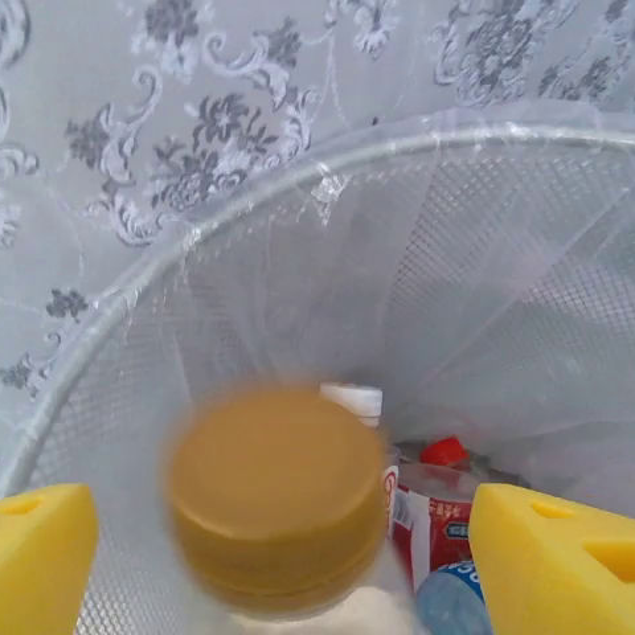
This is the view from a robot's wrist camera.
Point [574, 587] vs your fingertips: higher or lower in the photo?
Point [574, 587] is lower in the photo.
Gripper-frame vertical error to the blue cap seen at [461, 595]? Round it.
Relative to where the jaws point in the wrist view, the blue cap seen at [461, 595] is 0.12 m down.
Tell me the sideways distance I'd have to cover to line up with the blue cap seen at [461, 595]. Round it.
The left-right offset of the blue cap seen at [461, 595] with respect to the end effector is 0.07 m to the right.
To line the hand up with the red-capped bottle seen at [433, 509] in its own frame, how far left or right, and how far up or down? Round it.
The in-plane displacement from the gripper axis to the red-capped bottle seen at [433, 509] amounts to 0.07 m to the right and 0.12 m down.
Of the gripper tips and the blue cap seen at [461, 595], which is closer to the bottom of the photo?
The blue cap seen at [461, 595] is closer to the bottom edge than the gripper tips.
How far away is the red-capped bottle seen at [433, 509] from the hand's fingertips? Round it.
Measured at the fingertips, my distance to the red-capped bottle seen at [433, 509] is 0.19 m.
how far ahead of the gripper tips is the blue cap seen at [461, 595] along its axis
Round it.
In the gripper's forward direction, the gap from the tips to the blue cap seen at [461, 595] measures 0.07 m.
